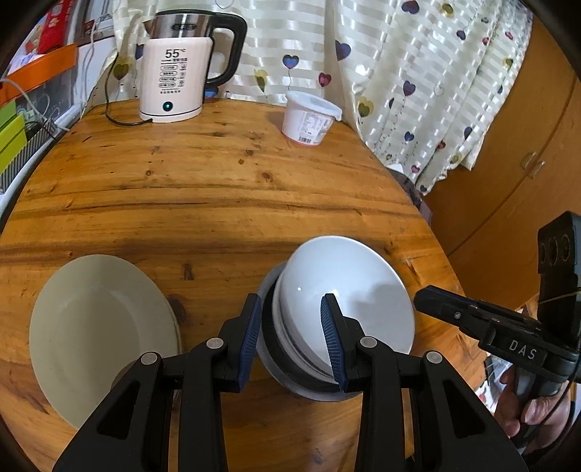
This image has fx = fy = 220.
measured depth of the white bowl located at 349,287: 171 mm
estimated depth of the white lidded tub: 367 mm
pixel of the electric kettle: 178,69
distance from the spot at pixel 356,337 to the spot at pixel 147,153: 362 mm
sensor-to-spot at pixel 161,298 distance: 143 mm
